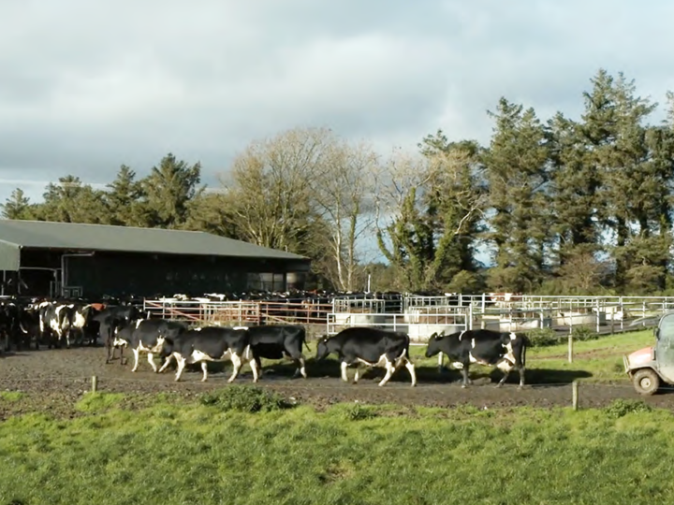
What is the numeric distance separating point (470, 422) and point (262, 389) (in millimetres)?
4336

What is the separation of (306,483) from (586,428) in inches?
172

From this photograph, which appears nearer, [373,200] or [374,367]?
[374,367]

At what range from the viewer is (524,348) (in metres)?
19.8

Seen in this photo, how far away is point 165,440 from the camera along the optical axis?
46.2 ft

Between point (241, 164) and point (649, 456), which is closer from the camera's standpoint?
point (649, 456)

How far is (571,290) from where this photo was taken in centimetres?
5656

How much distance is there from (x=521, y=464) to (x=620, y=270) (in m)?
47.8

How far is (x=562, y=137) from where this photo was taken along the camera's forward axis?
2427 inches

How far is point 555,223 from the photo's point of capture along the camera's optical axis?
2350 inches

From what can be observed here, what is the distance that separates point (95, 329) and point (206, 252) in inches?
803

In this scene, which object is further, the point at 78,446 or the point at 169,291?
the point at 169,291

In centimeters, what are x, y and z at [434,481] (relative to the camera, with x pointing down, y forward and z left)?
(265, 1206, -113)

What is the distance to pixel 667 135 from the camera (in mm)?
58474

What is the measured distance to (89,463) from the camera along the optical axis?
42.6ft

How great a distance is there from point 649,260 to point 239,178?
24.1 m

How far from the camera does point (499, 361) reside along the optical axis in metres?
19.6

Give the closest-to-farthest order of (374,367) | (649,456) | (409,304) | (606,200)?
(649,456) < (374,367) < (409,304) < (606,200)

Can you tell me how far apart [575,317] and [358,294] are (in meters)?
14.2

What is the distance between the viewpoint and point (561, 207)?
5929 centimetres

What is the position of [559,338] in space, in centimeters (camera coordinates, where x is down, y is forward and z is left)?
(229, 2806, -591)

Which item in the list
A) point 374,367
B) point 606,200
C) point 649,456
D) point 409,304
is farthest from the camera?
point 606,200

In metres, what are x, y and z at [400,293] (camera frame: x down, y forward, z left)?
(1.99, 50.68, -3.06)
